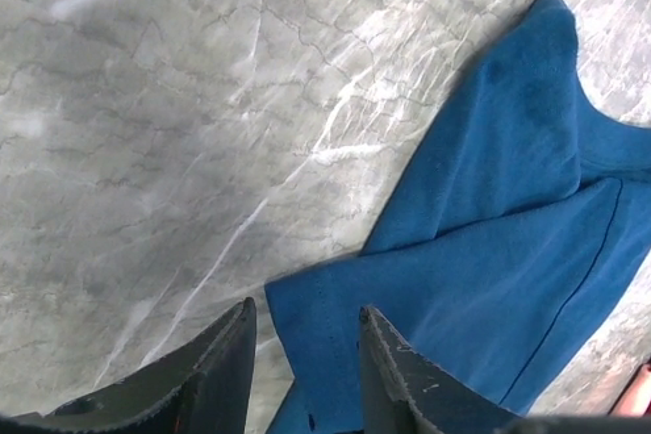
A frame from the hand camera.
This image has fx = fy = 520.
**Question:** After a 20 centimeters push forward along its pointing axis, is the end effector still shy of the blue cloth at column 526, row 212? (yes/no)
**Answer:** no

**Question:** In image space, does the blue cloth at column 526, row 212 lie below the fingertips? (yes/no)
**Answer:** No.

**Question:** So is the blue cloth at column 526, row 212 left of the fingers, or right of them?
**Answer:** From what I can see, right.

